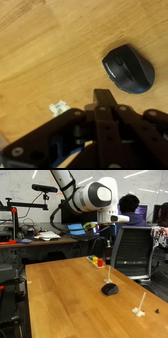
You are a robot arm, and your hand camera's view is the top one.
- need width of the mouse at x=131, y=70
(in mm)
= 69
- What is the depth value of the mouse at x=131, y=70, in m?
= 0.306
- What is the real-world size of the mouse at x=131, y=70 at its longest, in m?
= 0.100
